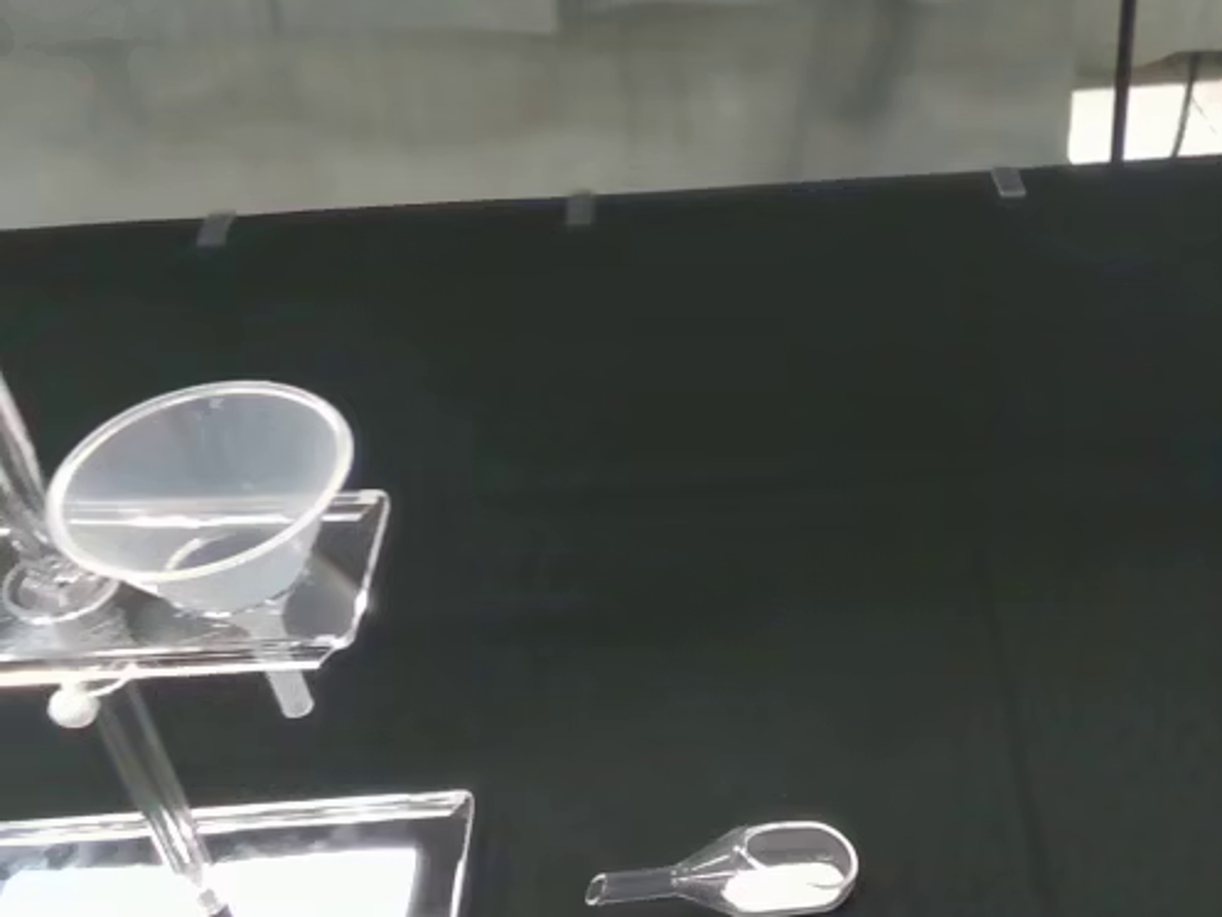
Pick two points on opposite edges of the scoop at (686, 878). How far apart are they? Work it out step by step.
Physical size ≈ 10.7 cm
Endpoints: (589, 888), (859, 862)
Size in pixels = √((859 − 589)² + (888 − 862)²) = 271 px
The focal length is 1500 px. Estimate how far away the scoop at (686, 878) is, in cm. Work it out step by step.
Distance = focal length × physical size / size in pixels = 1500 × 10.7 / 271 = 59.2 cm
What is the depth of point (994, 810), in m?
0.623
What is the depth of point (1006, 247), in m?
0.975
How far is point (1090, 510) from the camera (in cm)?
77.0
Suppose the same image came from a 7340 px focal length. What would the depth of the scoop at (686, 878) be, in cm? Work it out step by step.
Distance = focal length × physical size / size in pixels = 7340 × 10.7 / 271 = 289.8 cm
